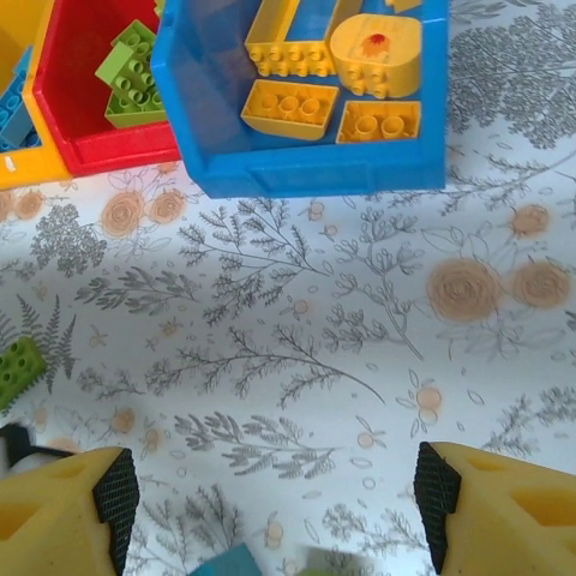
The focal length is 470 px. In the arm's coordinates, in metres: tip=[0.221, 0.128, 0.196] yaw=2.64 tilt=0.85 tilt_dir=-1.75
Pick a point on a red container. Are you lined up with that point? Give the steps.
Red container: at (70, 95)
Spot straight below the gripper: (388, 460)
Offset right in the image ~ -0.205 m
Offset up in the image ~ 0.267 m
Image right, in the arm's axes = (cos(yaw), sin(yaw)) = (cos(2.64), sin(2.64)) = (-0.877, 0.481)
Image up, in the arm's axes = (-sin(yaw), cos(yaw)) = (-0.481, -0.877)
Move = offset right * image right + offset up * image up = -0.205 * (-0.877, 0.481) + 0.267 * (-0.481, -0.877) = (0.051, -0.333) m
New position = tip + move = (0.221, 0.128) + (0.051, -0.333) = (0.272, -0.205) m
Distance to move = sqrt(0.051**2 + (-0.333)**2) = 0.337 m
Lined up (within 0.02 m)? 0.337 >= 0.02, so no
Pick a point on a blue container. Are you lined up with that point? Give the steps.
Blue container: at (203, 71)
Spot straight below the gripper: (388, 460)
Offset right in the image ~ -0.077 m
Offset up in the image ~ 0.224 m
Image right, in the arm's axes = (cos(yaw), sin(yaw)) = (cos(2.64), sin(2.64)) = (-0.877, 0.481)
Image up, in the arm's axes = (-sin(yaw), cos(yaw)) = (-0.481, -0.877)
Move = offset right * image right + offset up * image up = -0.077 * (-0.877, 0.481) + 0.224 * (-0.481, -0.877) = (-0.040, -0.233) m
New position = tip + move = (0.221, 0.128) + (-0.040, -0.233) = (0.181, -0.105) m
Distance to move = sqrt((-0.040)**2 + (-0.233)**2) = 0.236 m
Lined up (within 0.02 m)? 0.236 >= 0.02, so no
